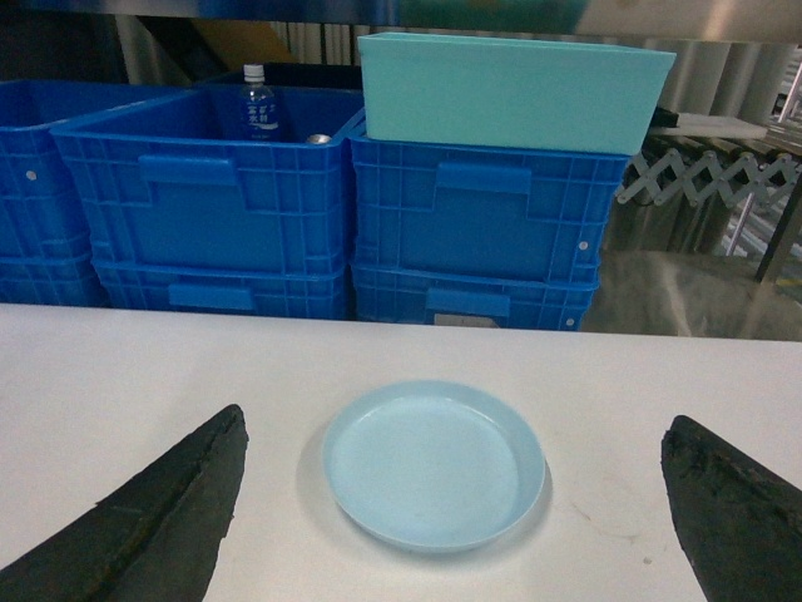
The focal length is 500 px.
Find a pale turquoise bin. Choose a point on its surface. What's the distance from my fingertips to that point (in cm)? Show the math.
Where the fingertips would meet: at (453, 425), depth ≈ 10.1 cm
Pale turquoise bin: at (508, 88), depth ≈ 51.1 cm
Forward = object depth - fingertip depth = 51.1 - 10.1 = 41.0 cm
Right of the fingertips ≈ 9.3 cm
Down from the fingertips ≈ -25.1 cm
Straight-line distance = √(forward² + right² + down²) = √(41.0² + 9.3² + (-25.1)²) = 49.0 cm
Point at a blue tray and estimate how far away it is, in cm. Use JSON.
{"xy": [434, 464], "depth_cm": 42.8}
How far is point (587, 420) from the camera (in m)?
0.48
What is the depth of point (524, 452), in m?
0.44
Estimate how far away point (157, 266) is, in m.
0.62
